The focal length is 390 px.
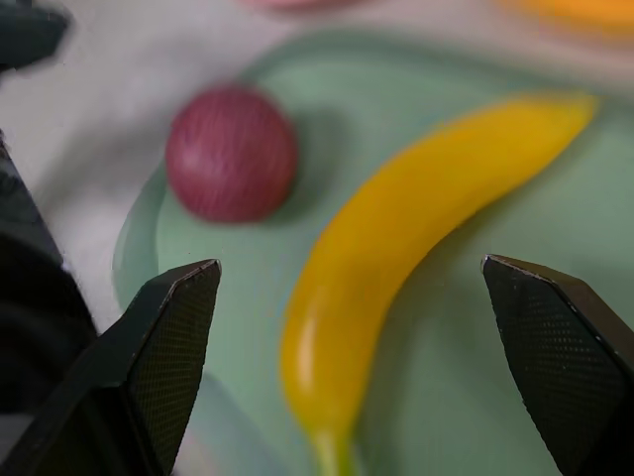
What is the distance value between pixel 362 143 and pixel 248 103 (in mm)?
57

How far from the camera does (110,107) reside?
0.307 metres

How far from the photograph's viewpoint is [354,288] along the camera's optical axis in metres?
0.134

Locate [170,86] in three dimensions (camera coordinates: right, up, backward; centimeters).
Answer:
(-10.1, 10.8, -27.9)

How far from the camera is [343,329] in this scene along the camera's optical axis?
13.0 cm

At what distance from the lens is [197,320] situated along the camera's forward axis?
0.278 feet

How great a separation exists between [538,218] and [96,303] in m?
0.228

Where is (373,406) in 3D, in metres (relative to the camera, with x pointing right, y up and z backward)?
(0.022, -0.061, -0.140)

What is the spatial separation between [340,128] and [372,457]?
0.470ft

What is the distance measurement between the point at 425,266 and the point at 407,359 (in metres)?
0.036

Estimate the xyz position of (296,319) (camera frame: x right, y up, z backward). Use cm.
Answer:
(-0.5, -2.8, -13.4)

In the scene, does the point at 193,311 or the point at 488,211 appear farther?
the point at 488,211

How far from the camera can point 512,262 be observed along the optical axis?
9.0 centimetres

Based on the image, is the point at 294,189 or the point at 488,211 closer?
the point at 488,211

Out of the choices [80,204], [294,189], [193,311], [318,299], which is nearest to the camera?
[193,311]

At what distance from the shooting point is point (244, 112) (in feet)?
0.513

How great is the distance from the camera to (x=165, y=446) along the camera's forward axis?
0.066 meters

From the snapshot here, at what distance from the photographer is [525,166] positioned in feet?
0.443

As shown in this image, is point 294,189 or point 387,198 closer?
point 387,198

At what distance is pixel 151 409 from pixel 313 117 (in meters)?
0.170

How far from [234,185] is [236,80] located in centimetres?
11.7

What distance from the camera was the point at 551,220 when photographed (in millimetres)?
139

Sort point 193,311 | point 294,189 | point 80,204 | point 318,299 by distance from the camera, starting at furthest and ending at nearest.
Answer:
point 80,204 > point 294,189 > point 318,299 > point 193,311
